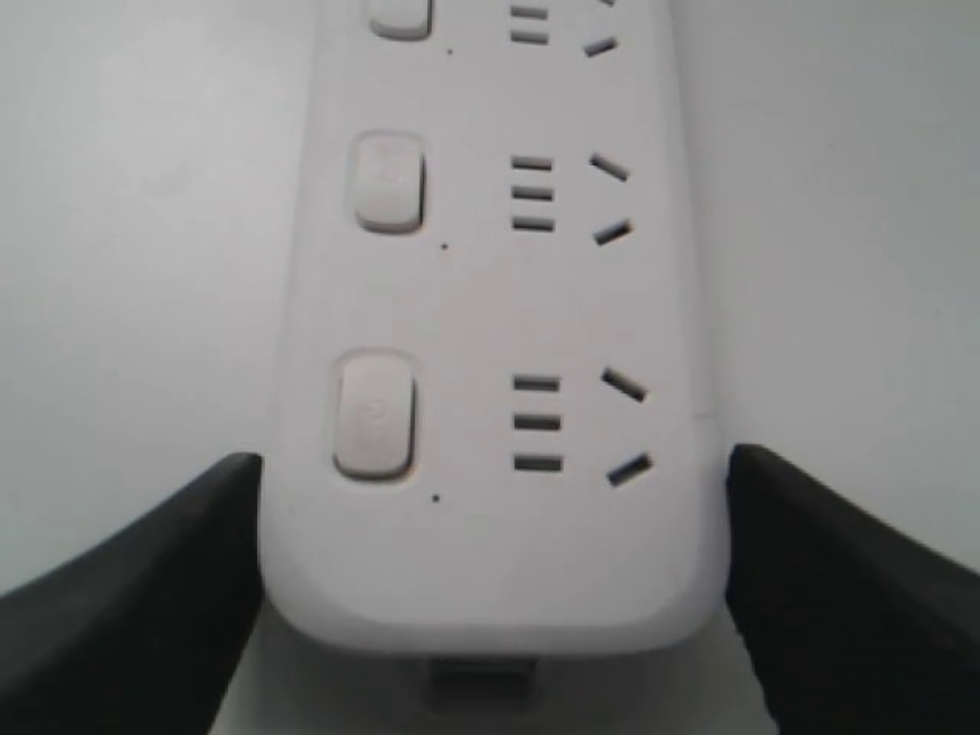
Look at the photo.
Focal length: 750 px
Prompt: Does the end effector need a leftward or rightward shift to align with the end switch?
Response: left

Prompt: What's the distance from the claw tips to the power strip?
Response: 36 millimetres

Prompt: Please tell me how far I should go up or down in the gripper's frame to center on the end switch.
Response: up 22 millimetres

